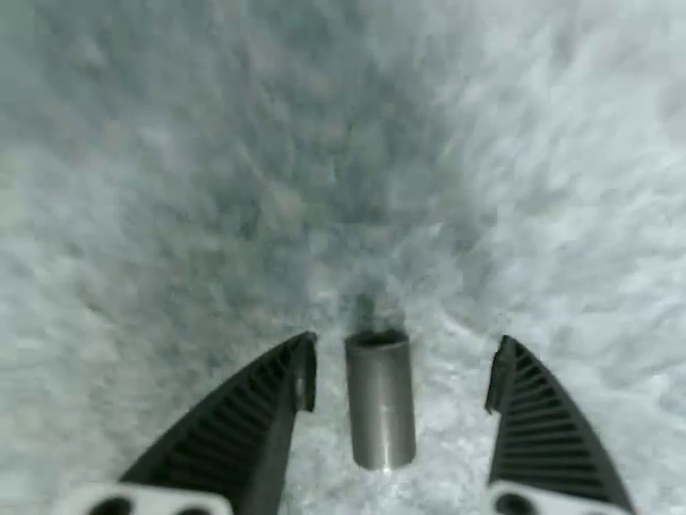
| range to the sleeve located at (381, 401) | 12.6 centimeters. |
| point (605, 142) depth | 13.5 centimeters. |
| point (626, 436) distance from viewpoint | 14.0 centimeters. |
